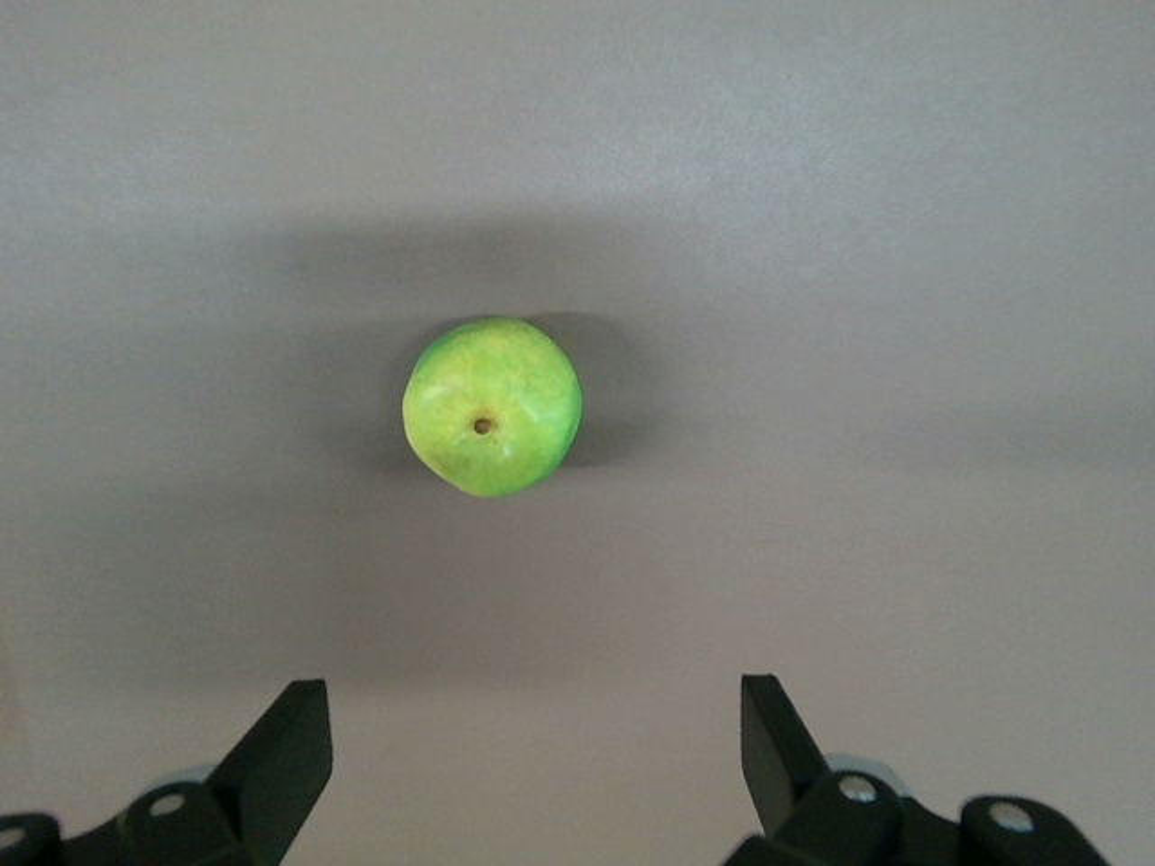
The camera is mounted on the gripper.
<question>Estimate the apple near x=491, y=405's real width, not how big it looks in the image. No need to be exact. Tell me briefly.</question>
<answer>Approximately 79 mm.</answer>
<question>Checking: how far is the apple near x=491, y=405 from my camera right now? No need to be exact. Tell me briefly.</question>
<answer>That's 301 mm.</answer>
